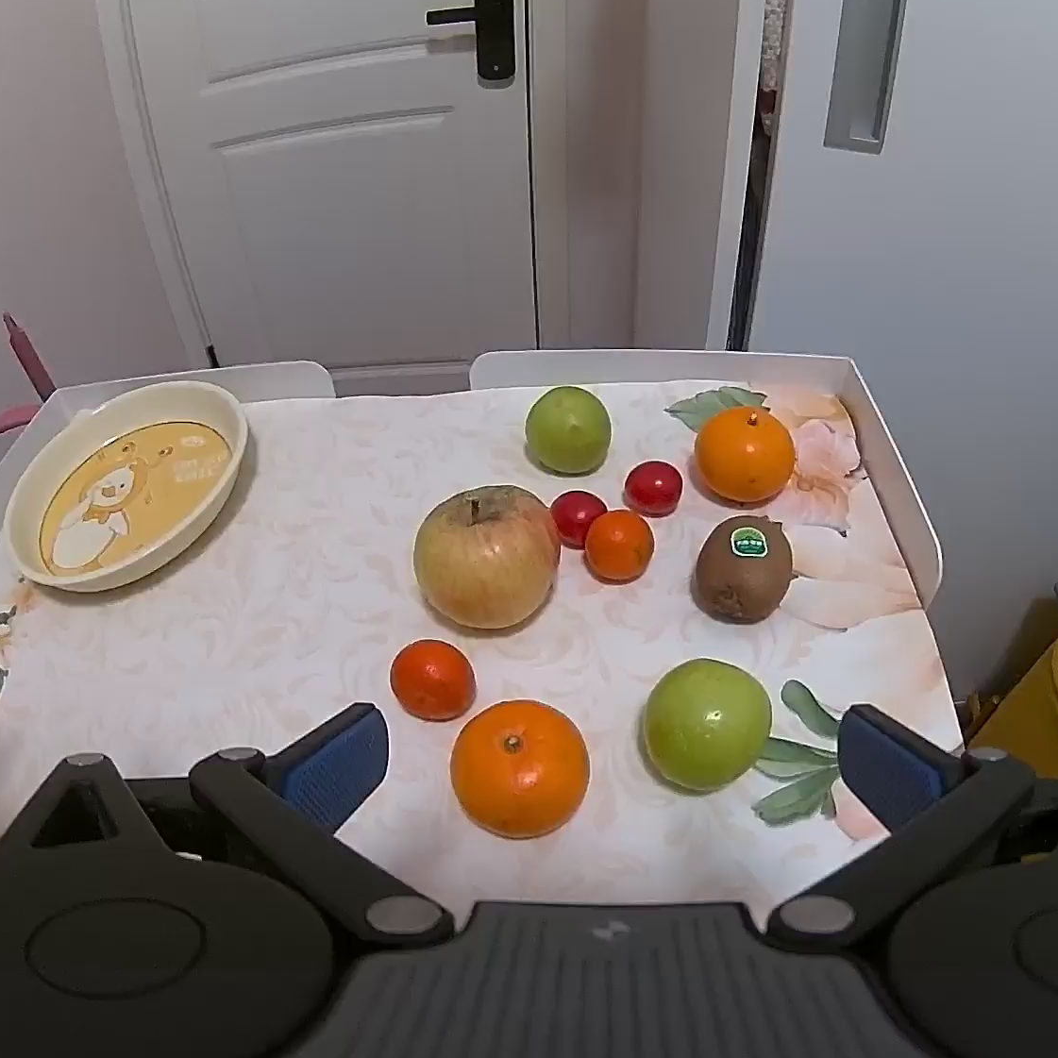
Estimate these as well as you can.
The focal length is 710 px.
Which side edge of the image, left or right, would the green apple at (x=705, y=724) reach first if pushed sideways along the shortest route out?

Right.

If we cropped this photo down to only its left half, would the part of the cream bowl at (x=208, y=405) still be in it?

Yes.

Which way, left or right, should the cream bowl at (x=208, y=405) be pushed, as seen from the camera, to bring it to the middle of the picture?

Right.

